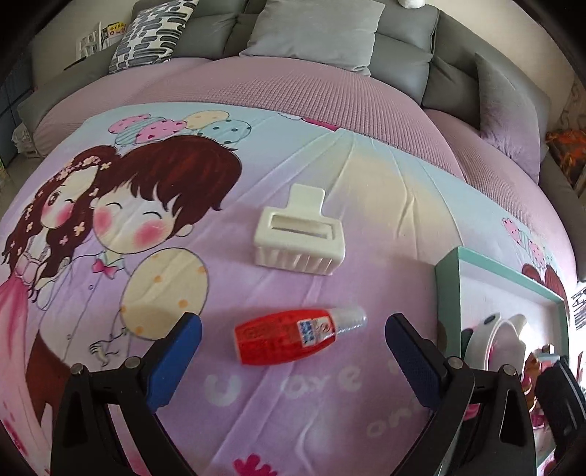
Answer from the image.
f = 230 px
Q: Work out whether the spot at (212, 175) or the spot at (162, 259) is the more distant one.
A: the spot at (212, 175)
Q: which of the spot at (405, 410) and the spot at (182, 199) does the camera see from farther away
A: the spot at (182, 199)
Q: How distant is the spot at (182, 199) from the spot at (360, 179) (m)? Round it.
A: roughly 0.16 m
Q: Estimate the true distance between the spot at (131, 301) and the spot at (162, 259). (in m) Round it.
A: roughly 0.04 m
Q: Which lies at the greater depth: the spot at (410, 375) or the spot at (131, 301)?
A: the spot at (131, 301)
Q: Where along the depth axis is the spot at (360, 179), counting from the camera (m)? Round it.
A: roughly 0.20 m
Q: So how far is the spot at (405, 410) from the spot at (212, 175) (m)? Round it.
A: roughly 0.22 m
